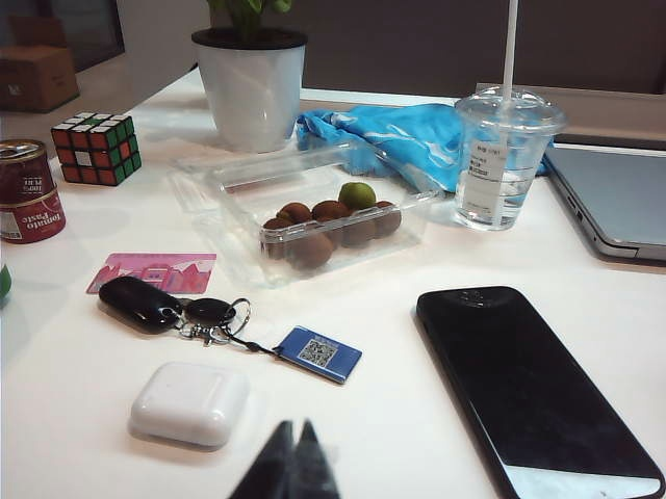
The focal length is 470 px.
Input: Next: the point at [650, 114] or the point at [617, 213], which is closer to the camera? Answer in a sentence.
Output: Out of the point at [650, 114] and the point at [617, 213], closest to the camera is the point at [617, 213].
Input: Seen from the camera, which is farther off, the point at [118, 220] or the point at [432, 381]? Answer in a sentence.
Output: When the point at [118, 220] and the point at [432, 381] are compared by camera distance, the farther is the point at [118, 220].
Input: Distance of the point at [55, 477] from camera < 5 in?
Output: Nope.
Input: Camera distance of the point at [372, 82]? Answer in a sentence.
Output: From the lens, the point at [372, 82] is about 30.1 in away.
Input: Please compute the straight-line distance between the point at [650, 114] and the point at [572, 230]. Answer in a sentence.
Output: The segment joining the point at [650, 114] and the point at [572, 230] has a length of 15.5 in.
